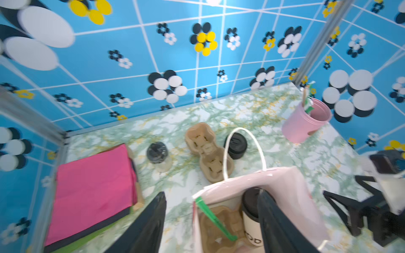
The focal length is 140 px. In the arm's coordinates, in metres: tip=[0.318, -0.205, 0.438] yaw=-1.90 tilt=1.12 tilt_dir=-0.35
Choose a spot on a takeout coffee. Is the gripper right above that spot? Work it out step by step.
Takeout coffee: pixel (252, 220)
Spot straight below the gripper: (201, 225)
Offset right in the picture ≈ 0.118 m
Offset up in the picture ≈ 0.002 m
Picture right, in the arm's axes = (cos(yaw), sin(yaw)) = (cos(-1.90), sin(-1.90)) = (-0.323, -0.946)
Picture up, in the arm's axes = (-sin(yaw), cos(yaw)) = (0.946, -0.323)
Move = offset right * picture right + offset up * picture up = 0.118 * (-0.323, -0.946) + 0.002 * (0.946, -0.323) = (-0.036, -0.112) m
New position = tip + move = (0.318, -0.205) + (-0.036, -0.112) = (0.282, -0.317) m
Length of the move = sqrt((-0.036)^2 + (-0.112)^2) = 0.118 m
Lined up (within 0.02 m)? 0.118 >= 0.02, so no
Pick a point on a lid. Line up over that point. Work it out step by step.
Lid: pixel (249, 197)
Spot straight below the gripper: (201, 225)
Offset right in the picture ≈ 0.119 m
Offset up in the picture ≈ 0.049 m
Picture right, in the arm's axes = (cos(yaw), sin(yaw)) = (cos(-1.90), sin(-1.90)) = (-0.323, -0.946)
Picture up, in the arm's axes = (-sin(yaw), cos(yaw)) = (0.946, -0.323)
Move = offset right * picture right + offset up * picture up = 0.119 * (-0.323, -0.946) + 0.049 * (0.946, -0.323) = (0.008, -0.128) m
New position = tip + move = (0.318, -0.205) + (0.008, -0.128) = (0.326, -0.333) m
Length of the move = sqrt(0.008^2 + (-0.128)^2) = 0.128 m
Lined up already (within 0.02 m)? 0.128 >= 0.02, so no
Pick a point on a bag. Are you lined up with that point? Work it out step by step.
Bag: pixel (291, 186)
Spot straight below the gripper: (201, 225)
Offset right in the picture ≈ 0.184 m
Offset up in the picture ≈ 0.055 m
Picture right, in the arm's axes = (cos(yaw), sin(yaw)) = (cos(-1.90), sin(-1.90)) = (-0.323, -0.946)
Picture up, in the arm's axes = (-sin(yaw), cos(yaw)) = (0.946, -0.323)
Move = offset right * picture right + offset up * picture up = 0.184 * (-0.323, -0.946) + 0.055 * (0.946, -0.323) = (-0.007, -0.192) m
New position = tip + move = (0.318, -0.205) + (-0.007, -0.192) = (0.311, -0.397) m
Length of the move = sqrt((-0.007)^2 + (-0.192)^2) = 0.192 m
Lined up (within 0.02 m)? 0.192 >= 0.02, so no
